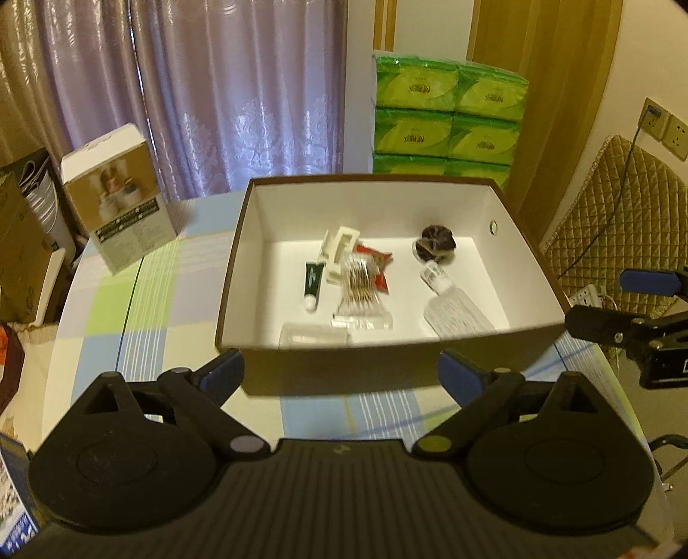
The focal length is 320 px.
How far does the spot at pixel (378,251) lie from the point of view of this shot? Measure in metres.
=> It's 0.459 metres away.
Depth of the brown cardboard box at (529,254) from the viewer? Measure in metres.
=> It's 0.341 metres away.
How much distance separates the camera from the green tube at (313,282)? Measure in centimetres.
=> About 42.3 centimetres from the camera.
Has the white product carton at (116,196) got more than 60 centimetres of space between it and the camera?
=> no
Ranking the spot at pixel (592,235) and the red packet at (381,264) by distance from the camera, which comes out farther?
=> Probably the spot at pixel (592,235).
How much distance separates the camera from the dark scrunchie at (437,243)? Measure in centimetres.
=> The depth is 43.7 centimetres.
